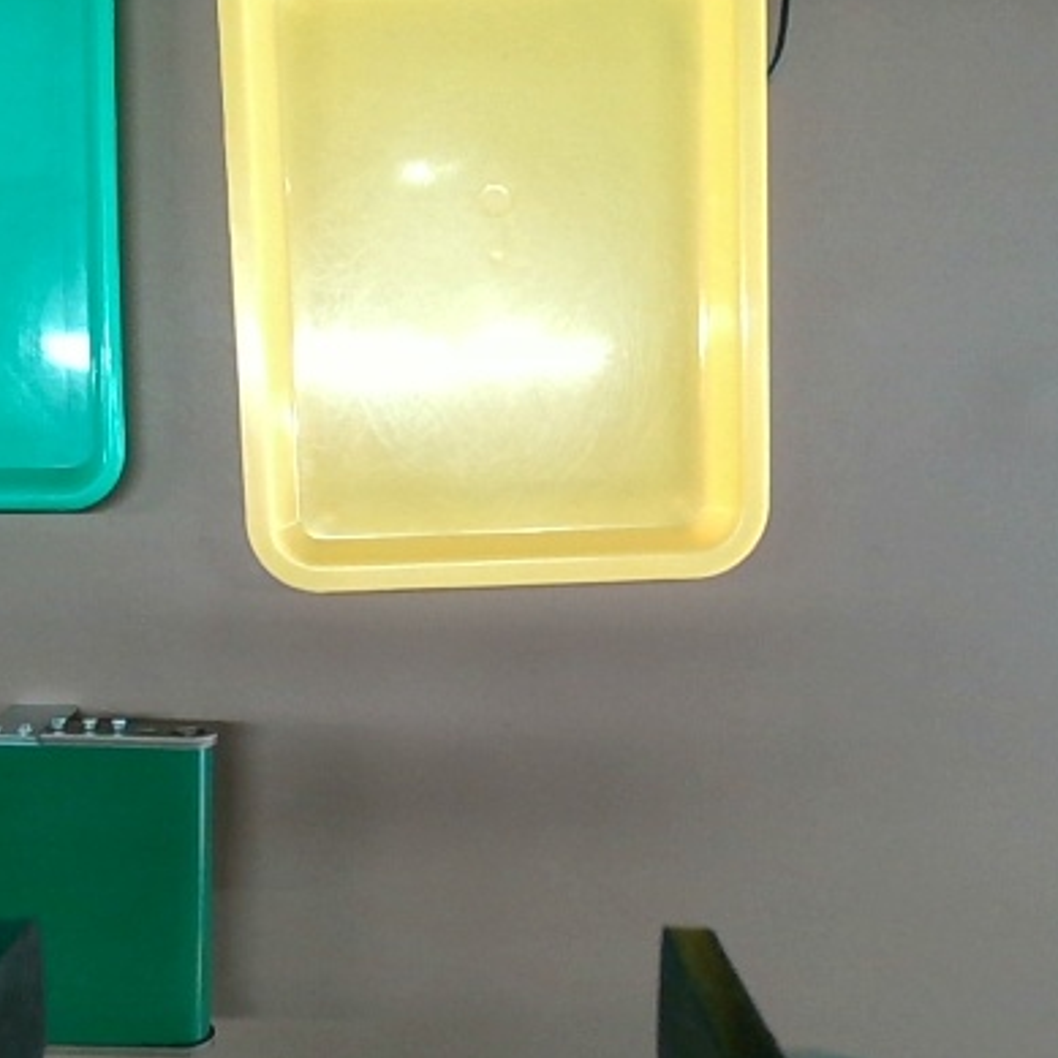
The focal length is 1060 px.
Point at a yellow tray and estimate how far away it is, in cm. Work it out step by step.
Location: (493, 118)
Endpoints: (235, 251), (765, 251)
Apparent span = 765 − 235 = 530 px
Physical span ≈ 26.3 cm
Distance = focal length × physical span ÷ apparent span = 1060 × 26.3 ÷ 530 = 52.6 cm
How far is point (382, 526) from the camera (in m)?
0.56
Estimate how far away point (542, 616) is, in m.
0.56
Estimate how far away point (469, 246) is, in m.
0.54
